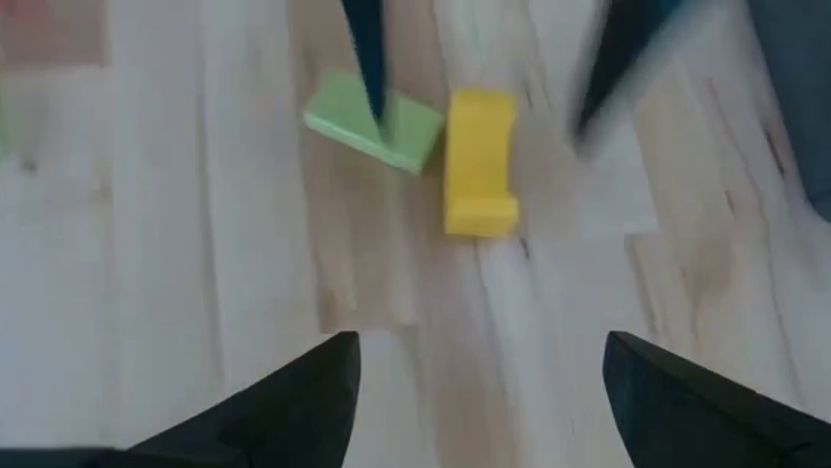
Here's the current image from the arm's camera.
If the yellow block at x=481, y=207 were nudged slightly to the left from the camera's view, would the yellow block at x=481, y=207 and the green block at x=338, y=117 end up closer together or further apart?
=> Closer together.
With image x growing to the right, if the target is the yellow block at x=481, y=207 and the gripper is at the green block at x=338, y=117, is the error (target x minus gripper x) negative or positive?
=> Positive.
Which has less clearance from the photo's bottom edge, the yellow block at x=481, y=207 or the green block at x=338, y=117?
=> The yellow block.
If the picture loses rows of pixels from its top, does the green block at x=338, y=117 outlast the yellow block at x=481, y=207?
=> No.
